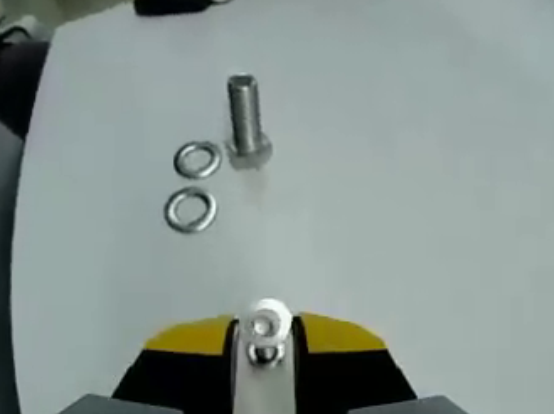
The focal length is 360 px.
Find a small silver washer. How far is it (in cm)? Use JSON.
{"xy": [184, 194], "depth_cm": 24.4}
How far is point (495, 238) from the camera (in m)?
0.202
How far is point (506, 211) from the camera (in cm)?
21.6
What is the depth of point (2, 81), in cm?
61.4
